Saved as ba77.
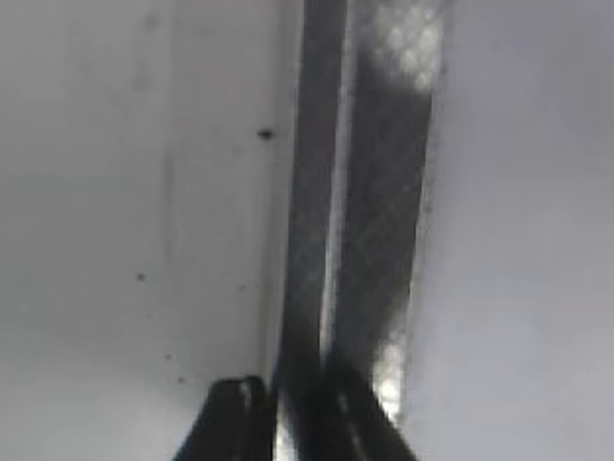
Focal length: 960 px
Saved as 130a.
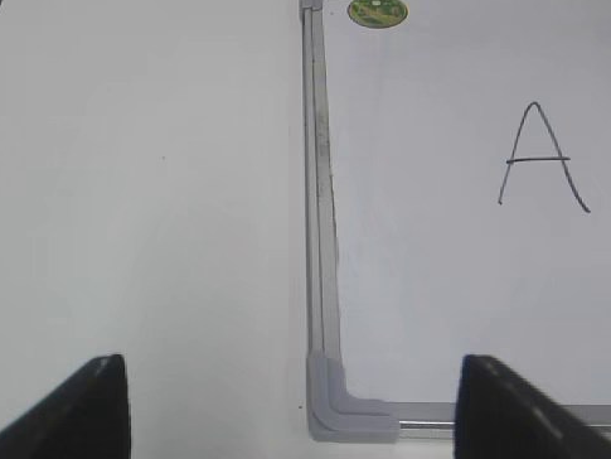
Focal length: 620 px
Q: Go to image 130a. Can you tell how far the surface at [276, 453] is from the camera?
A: Approx. 33.3 centimetres.
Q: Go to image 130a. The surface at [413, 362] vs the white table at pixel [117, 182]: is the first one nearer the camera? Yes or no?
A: Yes.
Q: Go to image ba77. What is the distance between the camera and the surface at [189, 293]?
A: Approx. 11.5 centimetres.
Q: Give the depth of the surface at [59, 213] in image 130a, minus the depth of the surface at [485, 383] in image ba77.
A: 31.5 centimetres.
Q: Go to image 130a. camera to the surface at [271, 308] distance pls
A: Approx. 38.9 centimetres.
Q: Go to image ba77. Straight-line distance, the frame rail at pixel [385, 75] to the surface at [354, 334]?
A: Approx. 3.2 centimetres.
